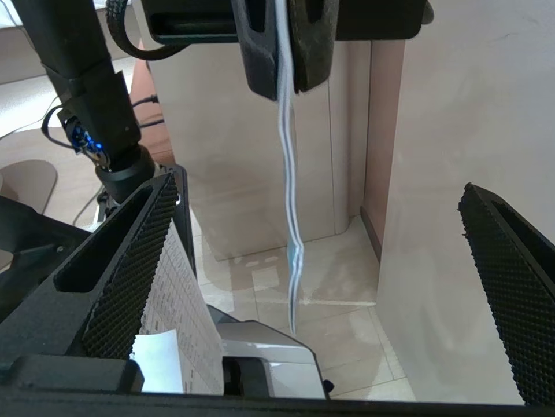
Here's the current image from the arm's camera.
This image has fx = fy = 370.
Point 465,395 further away than point 340,282? (yes/no) No
Which is at less depth: point 393,329 or point 277,211? Point 393,329
closest to cam between point 347,266 and point 410,98? Point 410,98
Determine the distance from point 347,266 to point 393,329. 29.9 centimetres
depth of point 454,185 40.1 centimetres
